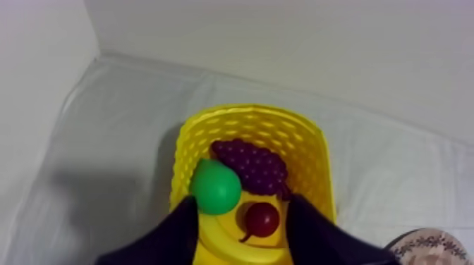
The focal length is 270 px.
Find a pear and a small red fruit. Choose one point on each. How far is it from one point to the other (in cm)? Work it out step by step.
Pear: at (214, 187), depth ≈ 35.0 cm
Small red fruit: at (262, 218), depth ≈ 36.5 cm
Offset in the image plane ≈ 7.9 cm
Depth offset = 36.5 − 35.0 = 1.5 cm
Straight-line distance = √(offset in the image plane² + depth offset²) = √(7.9² + 1.5²) = 8.0 cm
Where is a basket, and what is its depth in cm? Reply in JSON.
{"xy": [311, 151], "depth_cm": 37.8}
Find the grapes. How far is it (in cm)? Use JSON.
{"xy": [254, 165], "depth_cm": 39.3}
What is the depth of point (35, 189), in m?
0.381
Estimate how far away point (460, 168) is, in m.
0.481
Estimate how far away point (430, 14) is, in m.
0.323
